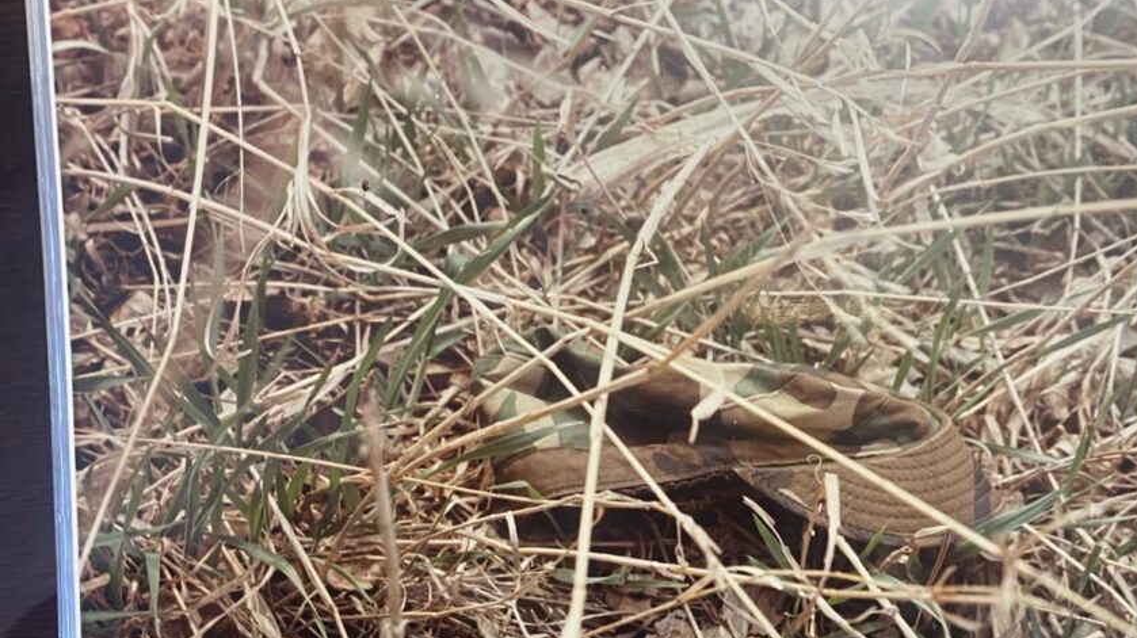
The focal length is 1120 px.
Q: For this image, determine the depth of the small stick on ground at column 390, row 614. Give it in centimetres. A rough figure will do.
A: 54 cm
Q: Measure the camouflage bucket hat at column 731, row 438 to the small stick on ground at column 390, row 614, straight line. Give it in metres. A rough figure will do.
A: 0.19 m
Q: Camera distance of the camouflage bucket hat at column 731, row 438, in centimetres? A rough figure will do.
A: 54 cm
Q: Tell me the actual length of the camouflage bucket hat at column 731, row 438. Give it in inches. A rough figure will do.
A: 10 in
